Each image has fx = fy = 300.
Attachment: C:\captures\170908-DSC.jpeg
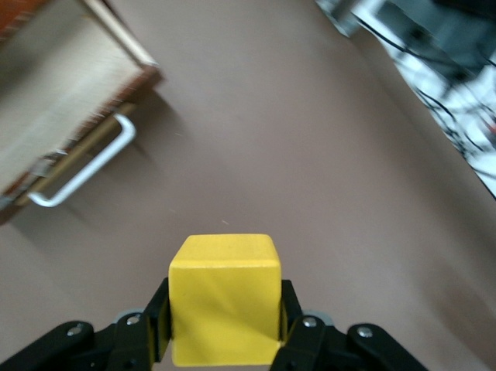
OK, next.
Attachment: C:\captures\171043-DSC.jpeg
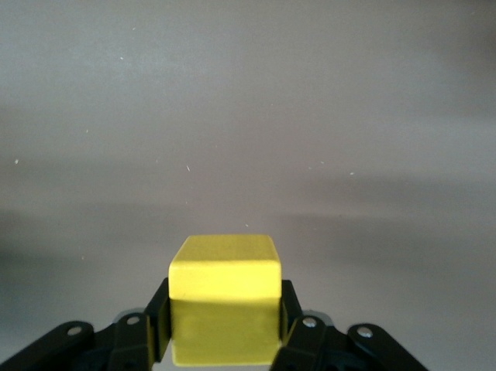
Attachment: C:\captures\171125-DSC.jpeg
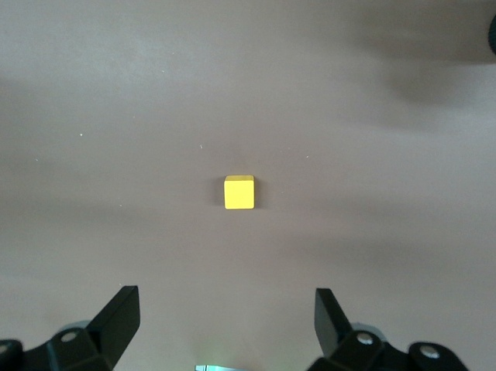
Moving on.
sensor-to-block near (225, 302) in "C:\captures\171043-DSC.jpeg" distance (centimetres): 13
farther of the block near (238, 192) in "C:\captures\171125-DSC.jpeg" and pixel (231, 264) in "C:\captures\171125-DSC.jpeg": pixel (231, 264) in "C:\captures\171125-DSC.jpeg"
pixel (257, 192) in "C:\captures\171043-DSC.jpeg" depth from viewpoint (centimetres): 36
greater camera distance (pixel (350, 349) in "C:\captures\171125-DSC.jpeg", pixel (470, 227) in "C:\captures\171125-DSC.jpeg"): pixel (470, 227) in "C:\captures\171125-DSC.jpeg"
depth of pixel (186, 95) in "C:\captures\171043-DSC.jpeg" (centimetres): 34
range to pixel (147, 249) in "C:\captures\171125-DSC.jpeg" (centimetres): 59
